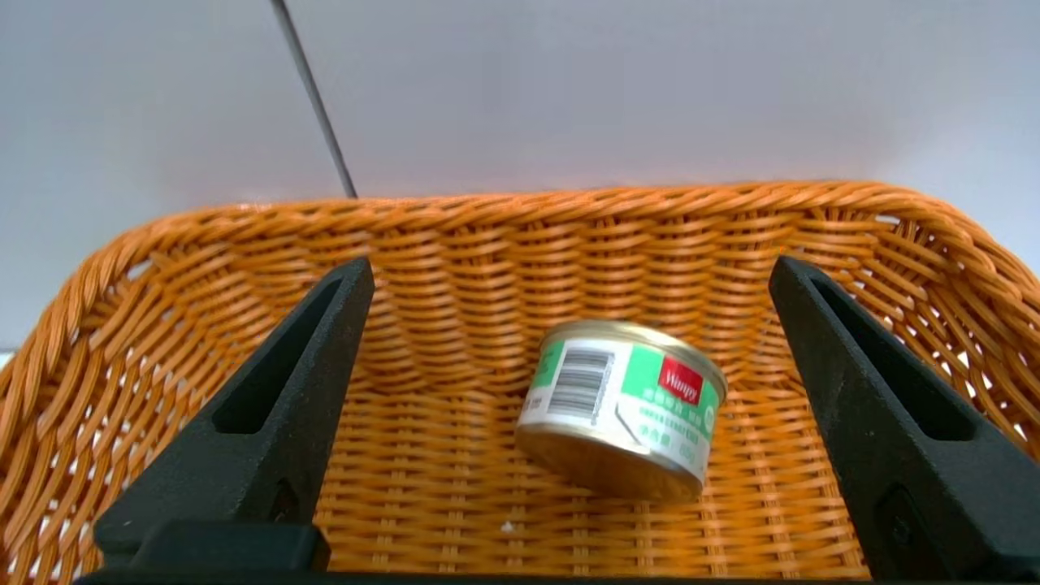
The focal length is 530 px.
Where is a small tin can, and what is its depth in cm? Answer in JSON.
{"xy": [626, 395], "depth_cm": 16.2}
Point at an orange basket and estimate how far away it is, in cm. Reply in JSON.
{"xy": [500, 265], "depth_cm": 19.3}
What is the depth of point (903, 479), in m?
0.07
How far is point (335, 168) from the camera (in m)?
0.18
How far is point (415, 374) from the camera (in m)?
0.22
